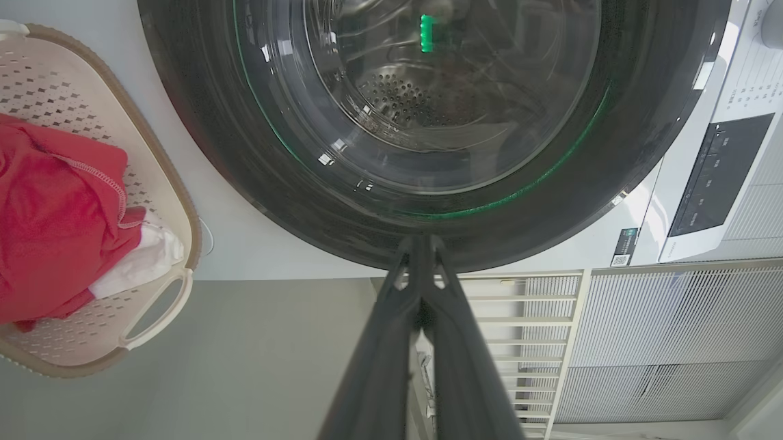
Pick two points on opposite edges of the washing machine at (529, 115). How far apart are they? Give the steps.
Real span: about 61.5 cm
Opposite edges: (178, 115), (777, 115)
Span in the image = 777 - 178 = 599 px
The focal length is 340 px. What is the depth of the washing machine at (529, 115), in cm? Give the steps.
Depth = focal length * real span / span in the image = 340 * 61.5 / 599 = 34.9 cm
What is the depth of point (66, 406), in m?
0.377
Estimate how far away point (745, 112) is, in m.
0.331
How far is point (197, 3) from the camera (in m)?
0.269
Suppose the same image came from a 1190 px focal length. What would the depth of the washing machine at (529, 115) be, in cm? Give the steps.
Depth = focal length * real span / span in the image = 1190 * 61.5 / 599 = 122.2 cm
